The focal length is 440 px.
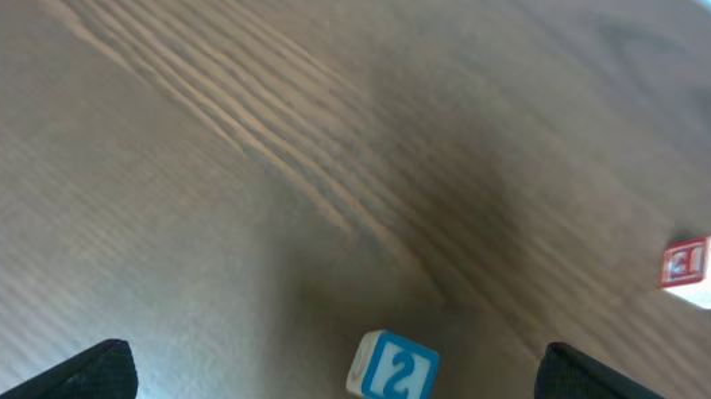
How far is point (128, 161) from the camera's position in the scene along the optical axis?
223mm

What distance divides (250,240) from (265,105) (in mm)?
80

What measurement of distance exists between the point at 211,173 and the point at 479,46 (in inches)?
7.79

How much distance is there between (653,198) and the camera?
0.295m

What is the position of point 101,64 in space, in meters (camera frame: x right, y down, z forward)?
(-0.141, -0.075, 0.237)

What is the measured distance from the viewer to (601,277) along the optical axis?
0.266 m

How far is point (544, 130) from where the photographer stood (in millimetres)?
293

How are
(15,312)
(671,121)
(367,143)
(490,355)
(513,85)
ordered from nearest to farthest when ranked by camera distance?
(15,312)
(490,355)
(367,143)
(513,85)
(671,121)

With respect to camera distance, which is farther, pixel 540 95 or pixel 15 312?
pixel 540 95

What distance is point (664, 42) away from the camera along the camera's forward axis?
34.7 cm

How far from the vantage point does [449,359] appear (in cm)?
22.9

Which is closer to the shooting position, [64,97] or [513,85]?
[64,97]

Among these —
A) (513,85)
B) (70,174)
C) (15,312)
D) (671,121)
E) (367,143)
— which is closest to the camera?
(15,312)

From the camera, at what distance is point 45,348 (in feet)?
0.614

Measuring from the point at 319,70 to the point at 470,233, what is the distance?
132 millimetres

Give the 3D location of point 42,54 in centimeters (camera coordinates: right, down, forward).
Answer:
(-17.1, -7.9, 23.1)

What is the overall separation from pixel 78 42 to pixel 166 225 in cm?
12.0

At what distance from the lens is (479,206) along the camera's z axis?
0.262m

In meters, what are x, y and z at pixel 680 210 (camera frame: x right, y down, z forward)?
(0.213, 0.008, 0.297)

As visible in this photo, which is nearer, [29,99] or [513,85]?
[29,99]

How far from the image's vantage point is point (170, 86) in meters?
0.242

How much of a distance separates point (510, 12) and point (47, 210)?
0.317 metres

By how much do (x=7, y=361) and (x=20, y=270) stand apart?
0.041 m
